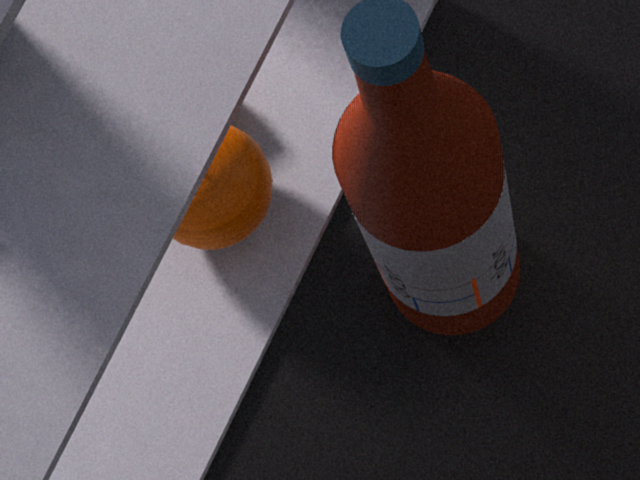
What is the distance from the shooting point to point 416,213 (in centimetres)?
63.8

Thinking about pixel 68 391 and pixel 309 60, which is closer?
pixel 68 391

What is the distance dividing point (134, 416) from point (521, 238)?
24.2 centimetres

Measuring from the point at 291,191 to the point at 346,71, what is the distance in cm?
8.2

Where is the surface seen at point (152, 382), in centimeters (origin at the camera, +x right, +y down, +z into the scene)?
(-9.6, 8.1, 83.4)

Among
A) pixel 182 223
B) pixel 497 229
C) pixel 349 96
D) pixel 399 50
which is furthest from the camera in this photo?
pixel 349 96

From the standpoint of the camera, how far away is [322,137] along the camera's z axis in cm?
86.4

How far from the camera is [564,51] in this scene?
0.861 metres

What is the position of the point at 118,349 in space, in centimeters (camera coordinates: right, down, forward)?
(-11.7, 6.3, 84.4)

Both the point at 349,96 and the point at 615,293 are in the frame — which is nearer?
the point at 615,293

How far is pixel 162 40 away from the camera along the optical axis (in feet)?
2.217

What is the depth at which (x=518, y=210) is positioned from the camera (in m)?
0.834

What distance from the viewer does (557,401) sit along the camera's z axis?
795mm

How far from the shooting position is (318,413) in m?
0.817

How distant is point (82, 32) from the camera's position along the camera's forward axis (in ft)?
2.247

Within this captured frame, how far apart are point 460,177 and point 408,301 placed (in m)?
0.156

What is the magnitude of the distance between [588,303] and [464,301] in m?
0.089
